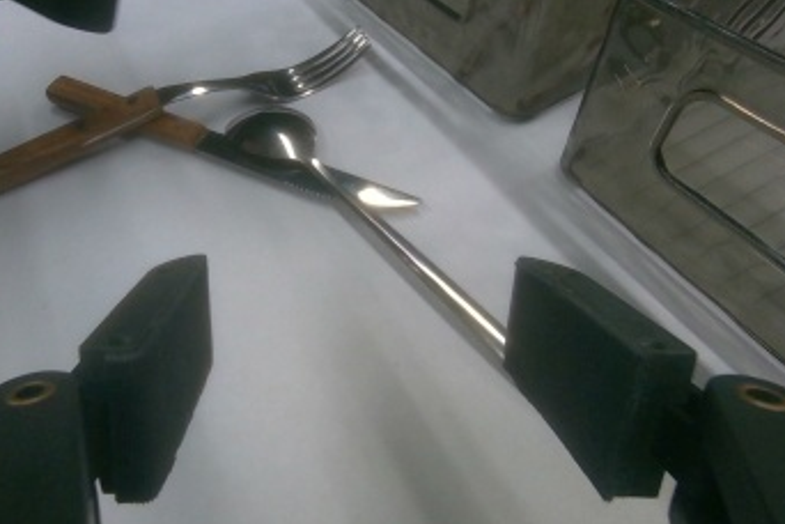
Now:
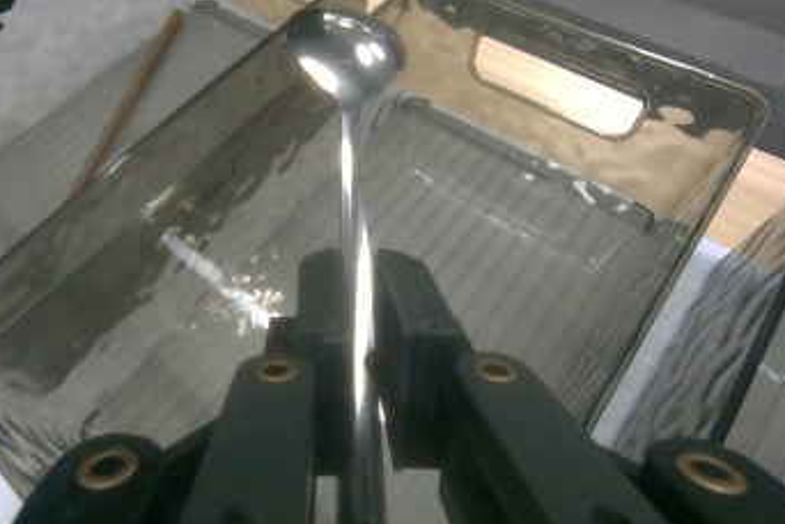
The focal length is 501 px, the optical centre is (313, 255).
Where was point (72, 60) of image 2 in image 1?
out of view
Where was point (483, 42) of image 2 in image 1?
out of view
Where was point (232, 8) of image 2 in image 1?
out of view
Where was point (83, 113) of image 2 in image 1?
out of view
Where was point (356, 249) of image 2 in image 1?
out of view
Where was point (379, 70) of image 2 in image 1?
out of view
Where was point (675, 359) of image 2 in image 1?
out of view
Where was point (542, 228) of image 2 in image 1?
out of view
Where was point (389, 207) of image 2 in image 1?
out of view
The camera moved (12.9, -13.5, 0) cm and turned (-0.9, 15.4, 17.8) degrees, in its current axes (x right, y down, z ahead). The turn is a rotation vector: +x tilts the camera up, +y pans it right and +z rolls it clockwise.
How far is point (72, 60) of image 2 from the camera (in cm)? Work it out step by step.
Same point in image 1: out of view, so can't triangulate
Depth by eye ≈ 31.4 cm
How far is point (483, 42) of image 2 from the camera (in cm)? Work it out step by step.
Same point in image 1: out of view, so can't triangulate
Depth by eye ≈ 24.4 cm
